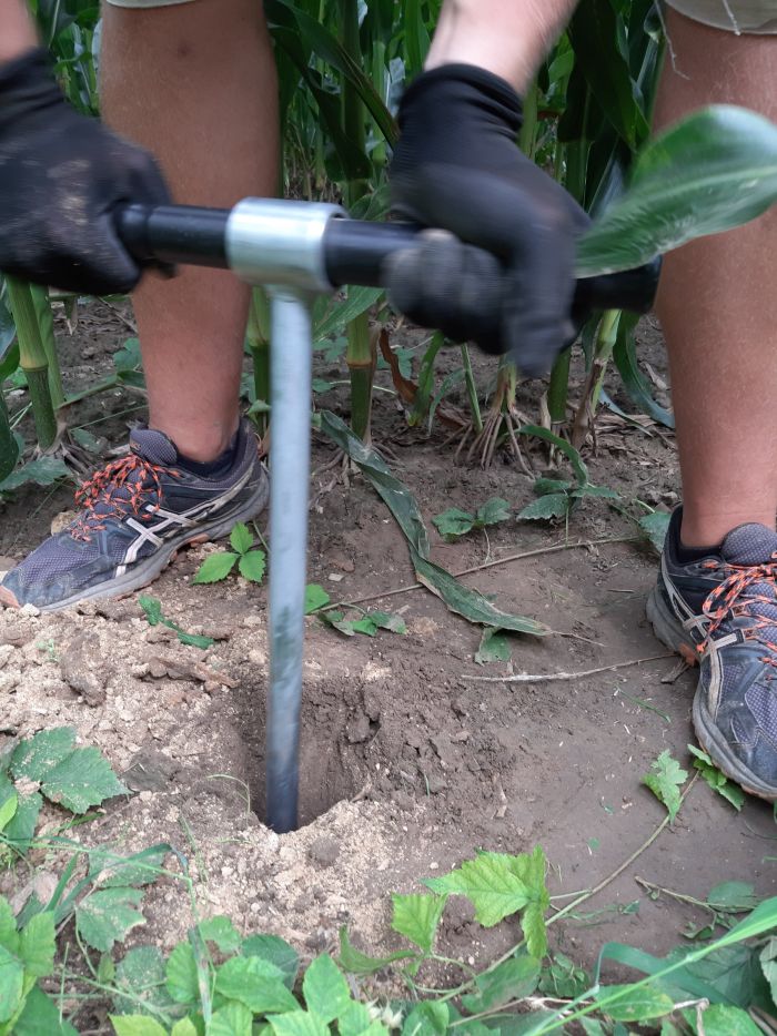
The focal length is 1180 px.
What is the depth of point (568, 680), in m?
1.028
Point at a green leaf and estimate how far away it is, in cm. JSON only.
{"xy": [501, 889], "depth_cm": 76.7}
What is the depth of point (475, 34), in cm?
77.0
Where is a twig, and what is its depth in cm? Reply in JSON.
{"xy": [491, 565], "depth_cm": 120.0}
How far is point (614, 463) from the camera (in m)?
1.430
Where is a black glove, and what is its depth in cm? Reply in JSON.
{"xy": [484, 215], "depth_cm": 68.3}
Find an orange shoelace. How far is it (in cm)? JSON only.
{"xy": [118, 494], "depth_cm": 114.2}
